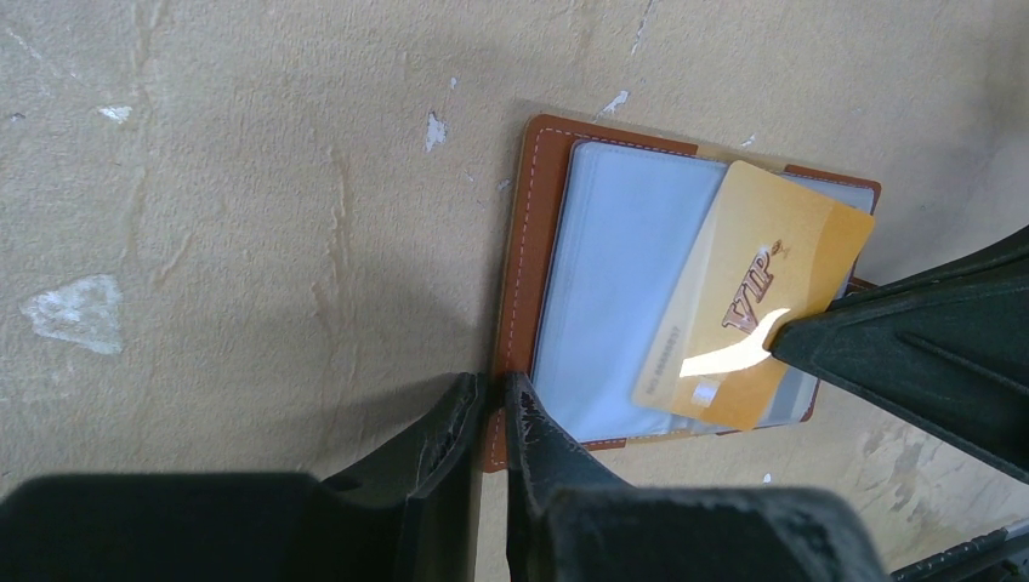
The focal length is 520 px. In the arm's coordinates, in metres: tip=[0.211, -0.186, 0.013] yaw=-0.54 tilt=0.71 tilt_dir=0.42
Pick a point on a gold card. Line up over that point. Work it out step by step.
Gold card: at (780, 239)
Going straight down, the gripper lands at: (486, 375)
Error right in the picture ≈ 0.098 m
Error up in the picture ≈ 0.038 m
Picture right, in the arm's axes = (cos(yaw), sin(yaw)) = (cos(-0.54), sin(-0.54)) = (0.858, -0.514)
Picture up, in the arm's axes = (-sin(yaw), cos(yaw)) = (0.514, 0.858)
Move = error right · picture right + error up · picture up = 0.098 · (0.858, -0.514) + 0.038 · (0.514, 0.858) = (0.104, -0.018) m
New position = tip + move = (0.211, -0.186) + (0.104, -0.018) = (0.315, -0.204) m
Distance to move = √(0.104² + (-0.018)²) = 0.106 m
Lined up already (within 0.02 m)? 0.106 ≥ 0.02, so no
